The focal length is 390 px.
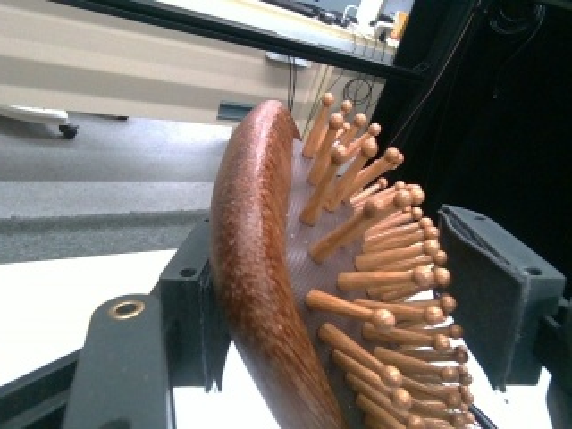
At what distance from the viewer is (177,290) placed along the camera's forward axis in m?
0.077

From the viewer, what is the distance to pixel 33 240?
44.19 inches

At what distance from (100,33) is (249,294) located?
1222 millimetres

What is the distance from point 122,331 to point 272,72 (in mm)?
1386

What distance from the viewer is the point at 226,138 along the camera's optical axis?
2090mm

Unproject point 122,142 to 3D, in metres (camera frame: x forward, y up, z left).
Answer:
(1.719, 0.319, 0.719)

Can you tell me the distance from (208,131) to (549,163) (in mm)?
1569

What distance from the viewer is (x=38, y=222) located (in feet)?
3.882

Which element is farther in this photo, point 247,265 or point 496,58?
point 496,58

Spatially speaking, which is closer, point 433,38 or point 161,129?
point 433,38

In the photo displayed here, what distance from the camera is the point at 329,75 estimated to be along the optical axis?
4.787 feet

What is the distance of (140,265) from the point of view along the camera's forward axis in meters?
0.342

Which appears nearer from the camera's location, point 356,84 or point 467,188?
point 467,188

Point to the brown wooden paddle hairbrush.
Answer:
(295,295)

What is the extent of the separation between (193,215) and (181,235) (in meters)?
0.129

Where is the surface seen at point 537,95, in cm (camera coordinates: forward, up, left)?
(117.9, 37.3, -78.7)

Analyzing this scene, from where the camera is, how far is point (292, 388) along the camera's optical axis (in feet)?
0.207

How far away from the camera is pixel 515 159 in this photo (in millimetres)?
1249
